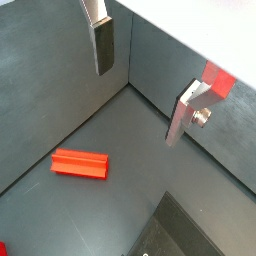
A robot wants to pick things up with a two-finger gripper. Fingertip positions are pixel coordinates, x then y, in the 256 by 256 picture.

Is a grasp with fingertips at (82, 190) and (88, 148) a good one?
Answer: Yes

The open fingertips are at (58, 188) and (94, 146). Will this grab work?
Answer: Yes

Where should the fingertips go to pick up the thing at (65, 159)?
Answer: [[77, 185], [85, 150]]

